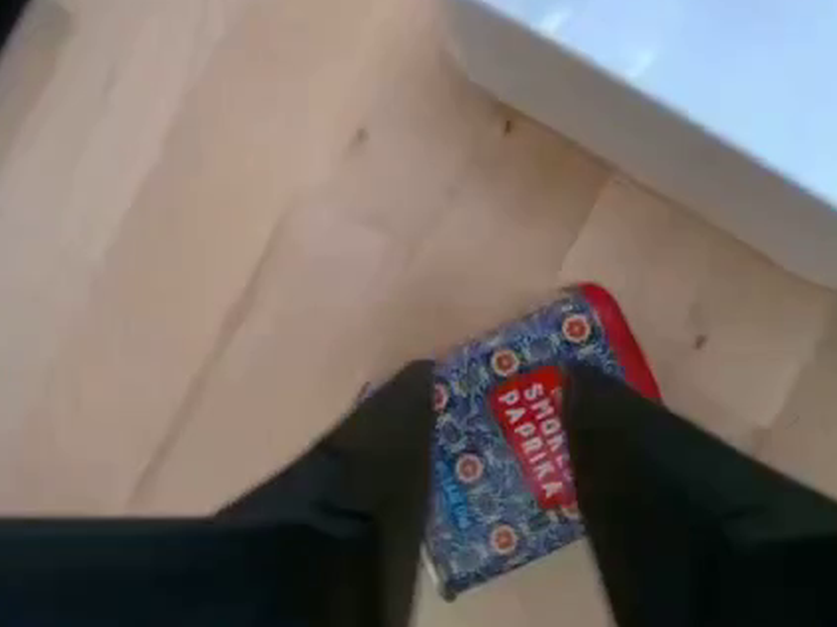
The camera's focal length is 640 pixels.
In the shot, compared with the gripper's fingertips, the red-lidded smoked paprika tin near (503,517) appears lower.
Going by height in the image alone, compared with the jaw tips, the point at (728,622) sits lower.
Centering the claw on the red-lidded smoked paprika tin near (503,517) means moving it 1cm right and 7cm down.
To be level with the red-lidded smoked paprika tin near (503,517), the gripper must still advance 5cm.
